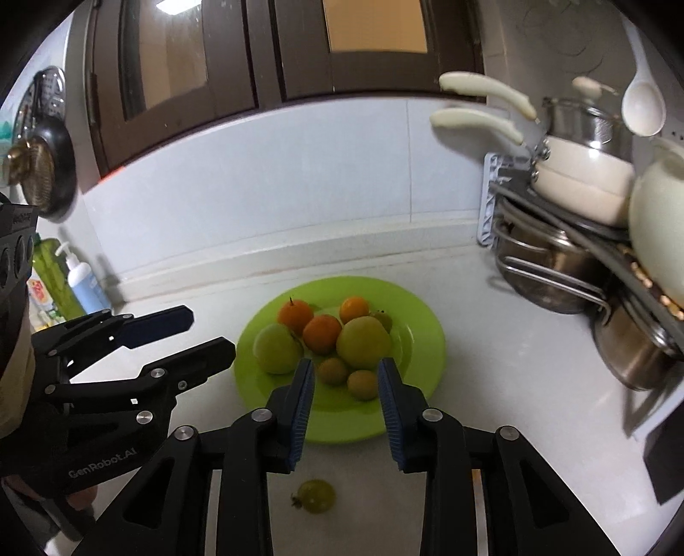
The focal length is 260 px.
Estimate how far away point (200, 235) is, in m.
0.375
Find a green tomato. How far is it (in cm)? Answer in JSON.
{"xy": [314, 495], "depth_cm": 14.3}
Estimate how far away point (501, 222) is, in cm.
29.9
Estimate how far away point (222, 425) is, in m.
0.213
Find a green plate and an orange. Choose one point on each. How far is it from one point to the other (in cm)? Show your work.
Green plate: at (338, 418), depth ~ 20.4 cm
Orange: at (355, 307), depth ~ 28.2 cm
Gap across the image ~ 9.1 cm
Depth gap = 28.2 - 20.4 = 7.8 cm
Total distance = sqrt(gap across the image**2 + depth gap**2) = sqrt(9.1**2 + 7.8**2) = 12.0 cm
